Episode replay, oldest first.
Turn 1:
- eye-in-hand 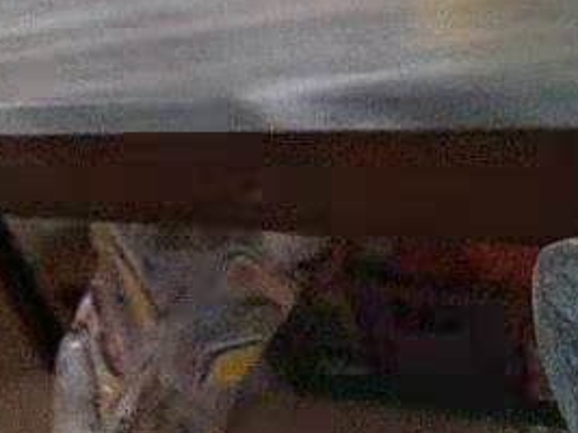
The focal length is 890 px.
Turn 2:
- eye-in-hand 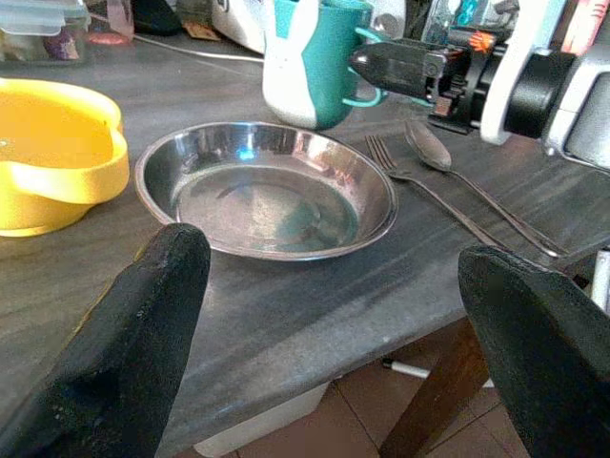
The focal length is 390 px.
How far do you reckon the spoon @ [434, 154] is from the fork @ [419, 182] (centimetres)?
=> 6.5
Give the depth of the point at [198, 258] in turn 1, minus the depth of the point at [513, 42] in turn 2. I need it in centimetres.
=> 84.0
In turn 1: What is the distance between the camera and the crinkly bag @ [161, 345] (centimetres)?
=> 103.7
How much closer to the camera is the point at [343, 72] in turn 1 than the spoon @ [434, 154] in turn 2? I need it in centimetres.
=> 5.9
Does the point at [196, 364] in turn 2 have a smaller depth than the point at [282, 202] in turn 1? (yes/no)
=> Yes
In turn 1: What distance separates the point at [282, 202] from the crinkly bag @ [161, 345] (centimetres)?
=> 71.2
